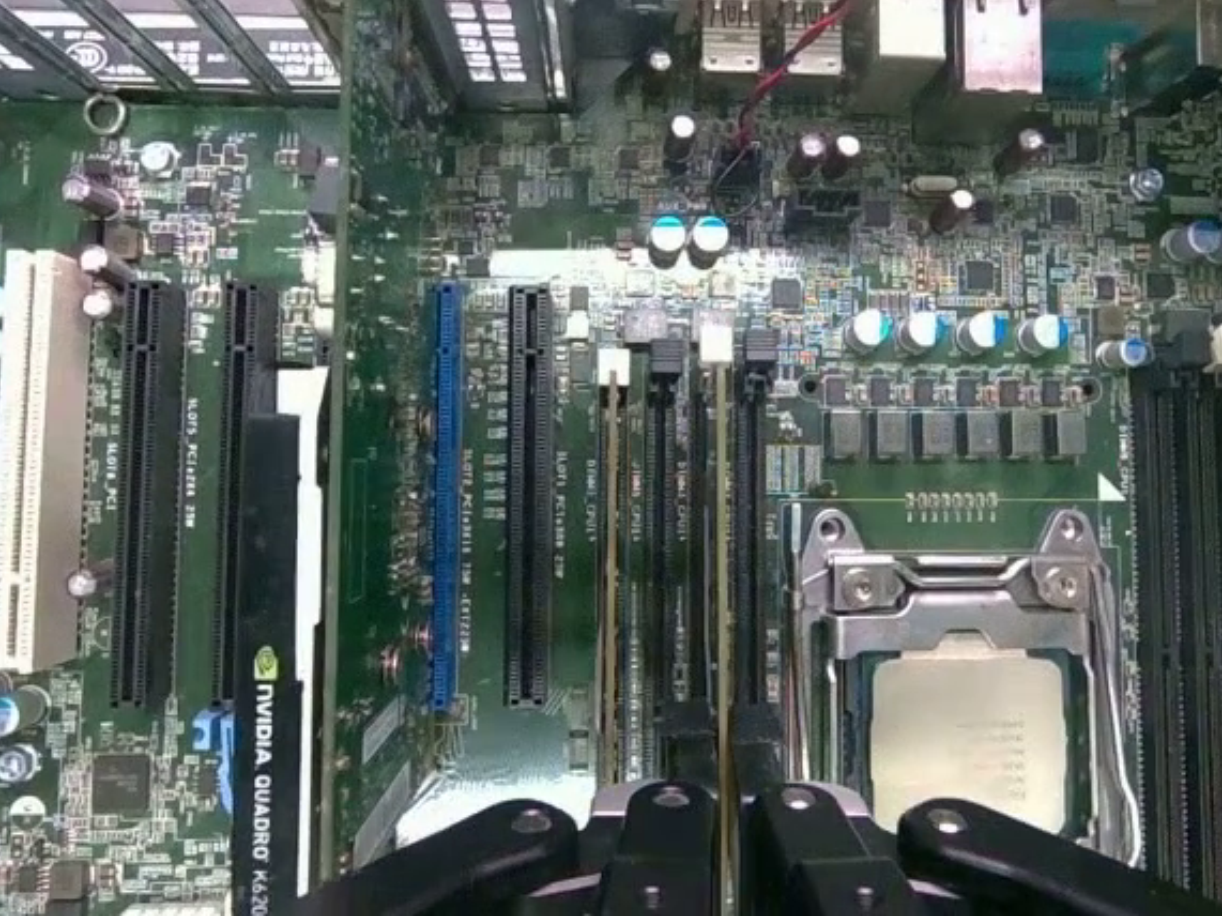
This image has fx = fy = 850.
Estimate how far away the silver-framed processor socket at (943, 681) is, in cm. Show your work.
True span ≈ 7.4 cm
Edge pixels: (791, 678), (1120, 686)
Apparent span = √((1120 − 791)² + (686 − 678)²) = 329 px
Depth = focal length × true span ÷ apparent span = 850 × 7.4 ÷ 329 = 19.1 cm
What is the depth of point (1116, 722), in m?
0.19
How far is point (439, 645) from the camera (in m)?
0.18
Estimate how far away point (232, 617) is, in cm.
17.8
